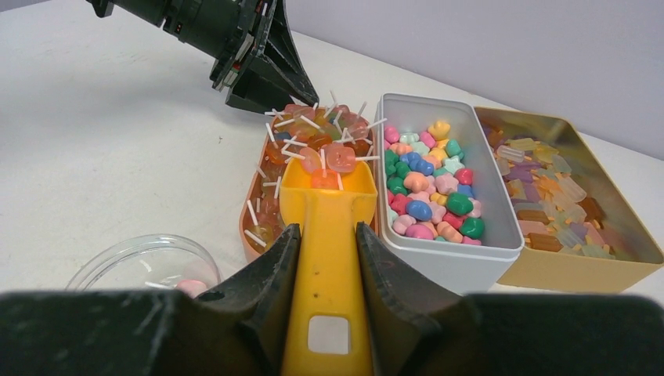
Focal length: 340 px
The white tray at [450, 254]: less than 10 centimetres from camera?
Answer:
no
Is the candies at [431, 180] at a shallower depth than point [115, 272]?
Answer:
no
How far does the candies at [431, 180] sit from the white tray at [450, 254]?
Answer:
Somewhere around 11.5 centimetres.
